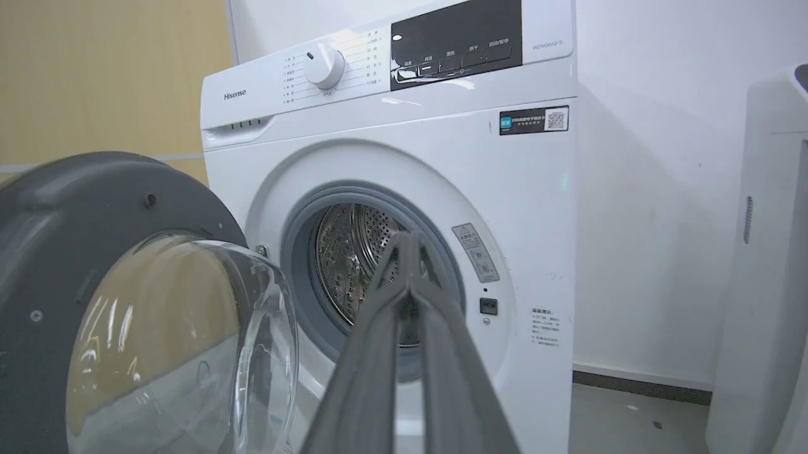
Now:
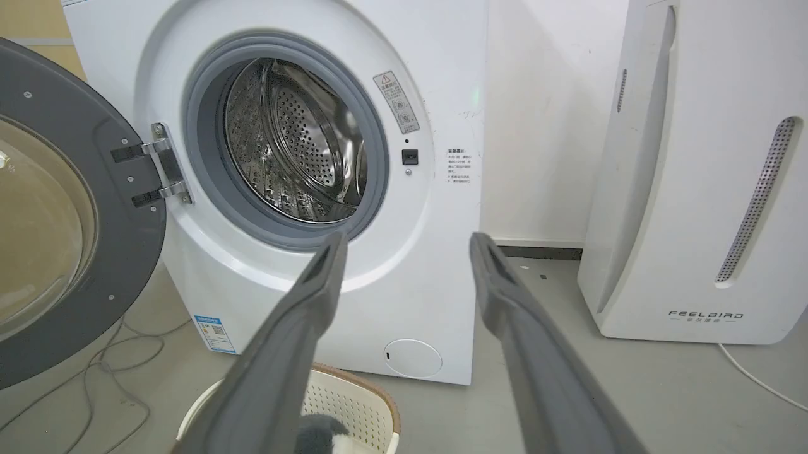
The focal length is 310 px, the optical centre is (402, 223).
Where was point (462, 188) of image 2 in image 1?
[549, 351]
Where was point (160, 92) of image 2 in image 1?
[266, 223]
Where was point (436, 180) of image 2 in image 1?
[518, 337]
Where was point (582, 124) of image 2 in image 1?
[697, 243]
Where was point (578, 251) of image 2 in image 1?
[705, 394]
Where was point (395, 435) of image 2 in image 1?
out of view
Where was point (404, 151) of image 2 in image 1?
[482, 300]
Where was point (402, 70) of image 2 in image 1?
[482, 226]
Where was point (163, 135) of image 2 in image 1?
[264, 255]
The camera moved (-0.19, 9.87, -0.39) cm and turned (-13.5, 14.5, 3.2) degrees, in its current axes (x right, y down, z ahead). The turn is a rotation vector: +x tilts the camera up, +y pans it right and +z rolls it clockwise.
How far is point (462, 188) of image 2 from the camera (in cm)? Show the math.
Match in image 1: (549, 351)
Lens distortion: small
Without the rotation = (549, 351) rotated by (13.5, -14.5, -3.2) degrees = (460, 260)
Parallax in y = 260 - 188 = 72 px
Pixels from centre = 260 - 223 = 37 px
Depth = (focal length × move down - pixels from centre × move ahead) / parallax = (310 × 9.87 - 37 × (-0.39)) / 72 = (3059.7 - (-14.43)) / 72 = 3074.13 / 72 = 42.7 cm
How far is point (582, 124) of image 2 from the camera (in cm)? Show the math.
Match in image 1: (697, 243)
Lens distortion: too large to triangulate
Depth ≈ 80.9 cm
